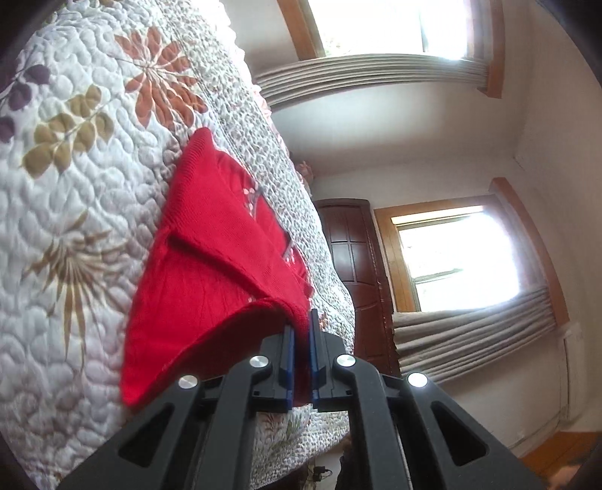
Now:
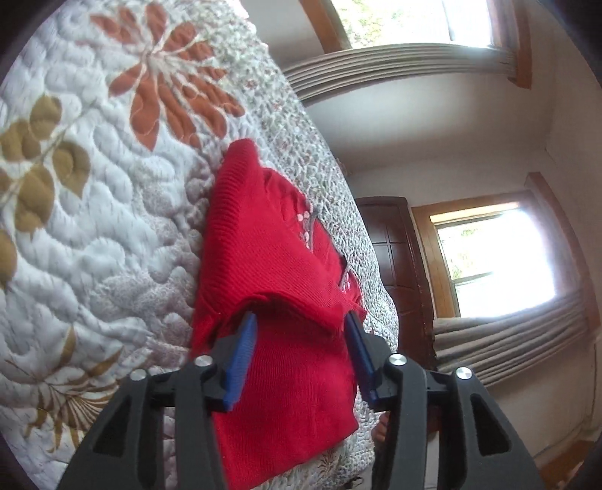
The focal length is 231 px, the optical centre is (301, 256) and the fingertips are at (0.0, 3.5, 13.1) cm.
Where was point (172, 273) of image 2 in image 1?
[148, 201]
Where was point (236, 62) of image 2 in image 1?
[206, 72]
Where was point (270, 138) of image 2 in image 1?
[226, 130]
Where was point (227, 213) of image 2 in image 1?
[187, 174]
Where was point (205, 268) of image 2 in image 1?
[168, 206]
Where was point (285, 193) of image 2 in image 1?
[233, 170]
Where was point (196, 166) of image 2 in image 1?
[171, 142]
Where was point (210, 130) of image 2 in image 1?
[182, 121]
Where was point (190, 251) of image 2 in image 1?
[160, 192]
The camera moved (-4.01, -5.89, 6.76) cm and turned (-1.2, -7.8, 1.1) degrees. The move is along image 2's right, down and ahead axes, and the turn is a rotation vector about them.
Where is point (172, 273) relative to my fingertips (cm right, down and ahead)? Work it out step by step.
In image 1: (148, 201)
Lens distortion: too large to triangulate
Depth ≈ 11.1 cm
Right of the camera ≈ -7.1 cm
Down from the camera ≈ 0.9 cm
Offset = (right, down, depth) − fingertips = (-7.1, 0.9, 11.1) − (0.0, 3.5, 13.1) = (-7.1, -2.6, -2.0) cm
Between the fingers? no
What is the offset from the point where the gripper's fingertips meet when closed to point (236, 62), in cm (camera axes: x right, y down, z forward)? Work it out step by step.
In image 1: (206, 72)
Lens distortion: too large to triangulate
Depth ≈ 17.6 cm
Right of the camera ≈ -7.1 cm
Down from the camera ≈ -20.9 cm
Offset = (right, down, depth) − fingertips = (-7.1, -20.9, 17.6) − (0.0, 3.5, 13.1) = (-7.1, -24.4, 4.5) cm
Between the fingers? no
